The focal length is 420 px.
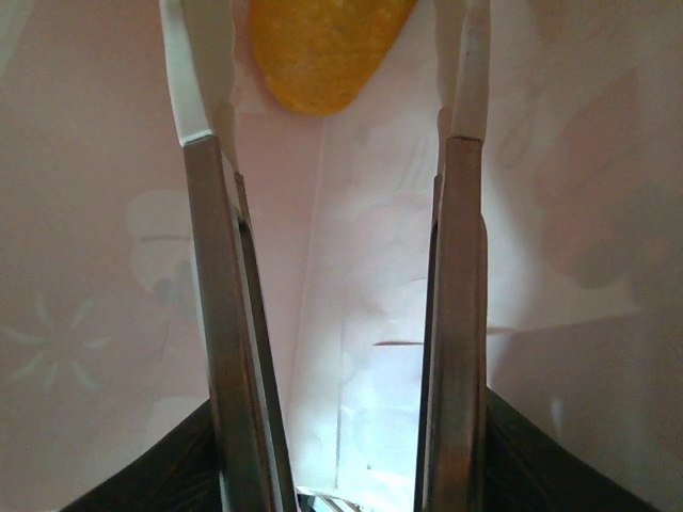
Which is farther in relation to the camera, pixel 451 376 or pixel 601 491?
pixel 451 376

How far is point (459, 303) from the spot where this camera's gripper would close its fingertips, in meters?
0.034

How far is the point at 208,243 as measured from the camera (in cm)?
8.8

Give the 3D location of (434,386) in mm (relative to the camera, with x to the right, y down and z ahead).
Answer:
(17, 24, 79)

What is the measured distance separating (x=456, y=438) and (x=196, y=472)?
0.047 meters

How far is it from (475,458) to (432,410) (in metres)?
0.011

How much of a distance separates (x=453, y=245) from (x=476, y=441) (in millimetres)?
37

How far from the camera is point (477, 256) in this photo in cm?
8.5

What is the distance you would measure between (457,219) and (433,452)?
46 millimetres

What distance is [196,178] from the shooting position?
9.2 cm

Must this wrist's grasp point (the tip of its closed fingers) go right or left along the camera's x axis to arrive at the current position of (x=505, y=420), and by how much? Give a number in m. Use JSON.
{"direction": "right", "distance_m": 0.029}

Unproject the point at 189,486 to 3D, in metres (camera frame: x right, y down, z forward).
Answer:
(-0.026, 0.039, 0.071)

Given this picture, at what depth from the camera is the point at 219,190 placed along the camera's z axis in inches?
3.59

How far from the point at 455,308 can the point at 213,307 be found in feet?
0.159

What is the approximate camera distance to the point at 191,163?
0.305 ft

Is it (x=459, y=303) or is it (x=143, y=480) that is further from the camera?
(x=459, y=303)

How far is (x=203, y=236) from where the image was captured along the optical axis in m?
0.089

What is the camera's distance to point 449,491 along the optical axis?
0.241ft

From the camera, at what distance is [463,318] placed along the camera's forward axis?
0.267ft

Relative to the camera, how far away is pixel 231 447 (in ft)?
0.251

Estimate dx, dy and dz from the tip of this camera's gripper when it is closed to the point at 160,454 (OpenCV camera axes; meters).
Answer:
(-0.031, -0.001, -0.029)

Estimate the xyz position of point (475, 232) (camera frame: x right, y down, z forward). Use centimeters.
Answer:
(2.7, -0.6, 8.6)
